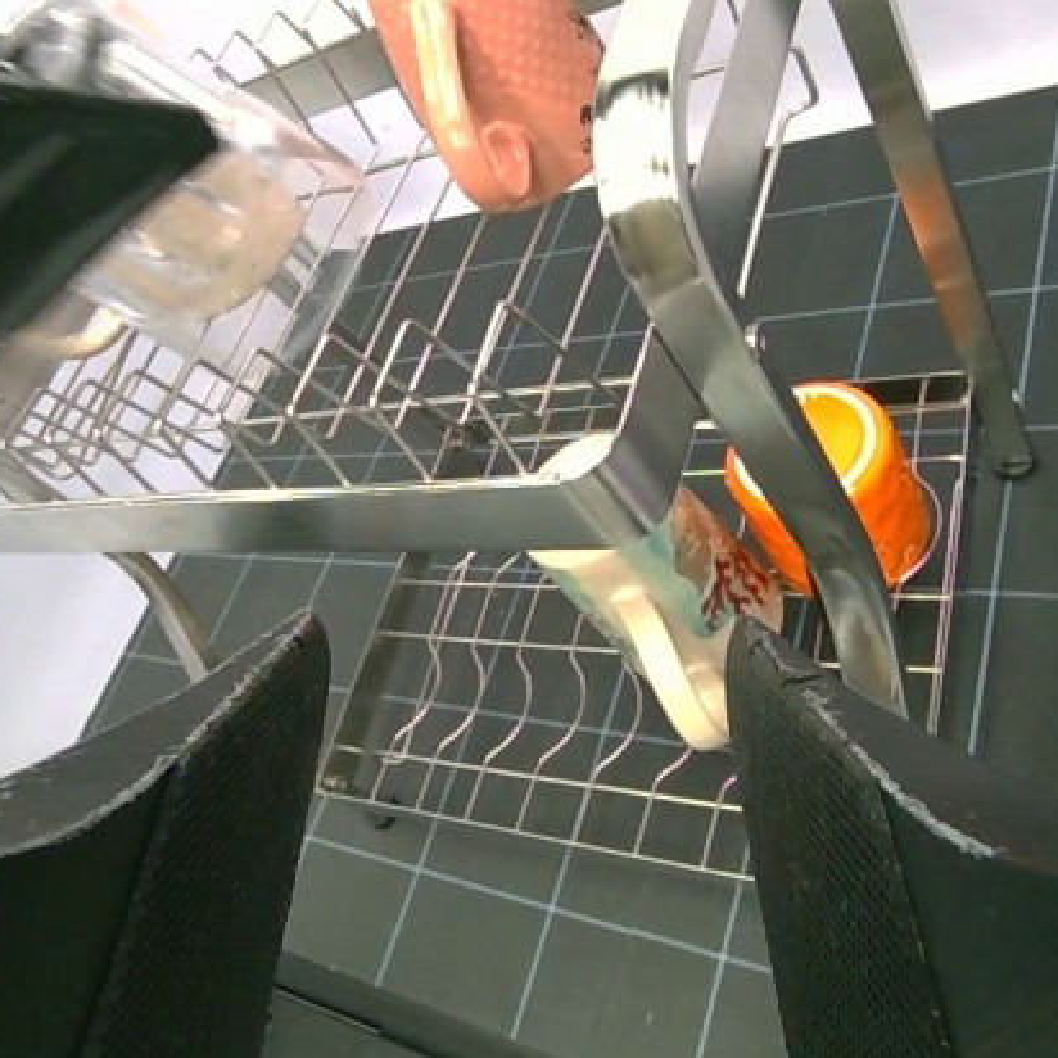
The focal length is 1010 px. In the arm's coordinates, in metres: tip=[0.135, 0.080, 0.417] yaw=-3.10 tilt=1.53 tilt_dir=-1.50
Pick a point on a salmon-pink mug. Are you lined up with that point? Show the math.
Salmon-pink mug: pixel (491, 47)
Spot straight below the gripper: (1023, 1050)
Gap right in the image ≈ -0.028 m
Gap up in the image ≈ 0.224 m
Image right, in the arm's axes = (cos(yaw), sin(yaw)) = (cos(-3.10), sin(-3.10)) = (-0.999, -0.042)
Image up, in the arm's axes = (-sin(yaw), cos(yaw)) = (0.042, -0.999)
Move = gap right × image right + gap up × image up = -0.028 × (-0.999, -0.042) + 0.224 × (0.042, -0.999) = (0.037, -0.223) m
New position = tip + move = (0.135, 0.080) + (0.037, -0.223) = (0.172, -0.143) m
Length of the move = √(0.037² + (-0.223)²) = 0.226 m
Lined up (within 0.02 m)? 0.226 ≥ 0.02, so no
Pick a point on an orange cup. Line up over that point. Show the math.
Orange cup: pixel (856, 432)
Spot straight below the gripper: (1023, 1050)
Gap right in the image ≈ 0.011 m, ignoring height (the point only appears left of the landing spot because of the viewpoint)
Gap up in the image ≈ 0.248 m
Image right, in the arm's axes = (cos(yaw), sin(yaw)) = (cos(-3.10), sin(-3.10)) = (-0.999, -0.042)
Image up, in the arm's axes = (-sin(yaw), cos(yaw)) = (0.042, -0.999)
Move = gap right × image right + gap up × image up = 0.011 × (-0.999, -0.042) + 0.248 × (0.042, -0.999) = (-0.001, -0.248) m
New position = tip + move = (0.135, 0.080) + (-0.001, -0.248) = (0.134, -0.168) m
Length of the move = √((-0.001)² + (-0.248)²) = 0.248 m
Lined up to begin with (within 0.02 m)? 0.248 ≥ 0.02, so no
